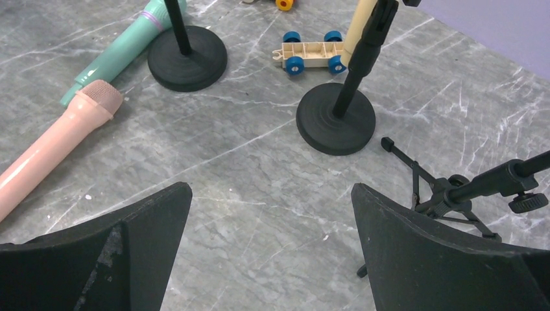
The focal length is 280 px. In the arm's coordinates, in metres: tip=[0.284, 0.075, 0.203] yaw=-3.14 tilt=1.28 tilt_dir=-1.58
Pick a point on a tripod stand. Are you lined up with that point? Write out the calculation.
Tripod stand: pixel (448, 195)
Going straight down, the gripper lands at: (268, 237)
Error right in the picture: about 0.173 m
Error up in the picture: about 0.030 m
Picture right, in the arm's axes = (cos(yaw), sin(yaw)) = (cos(-3.14), sin(-3.14)) = (-1.000, -0.002)
Picture up, in the arm's axes = (-sin(yaw), cos(yaw)) = (0.002, -1.000)
Move = error right * picture right + error up * picture up = 0.173 * (-1.000, -0.002) + 0.030 * (0.002, -1.000) = (-0.173, -0.030) m
New position = tip + move = (0.284, 0.075) + (-0.173, -0.030) = (0.111, 0.045) m
Length of the move = sqrt((-0.173)^2 + (-0.030)^2) = 0.176 m
Lined up (within 0.02 m)? 0.176 >= 0.02, so no
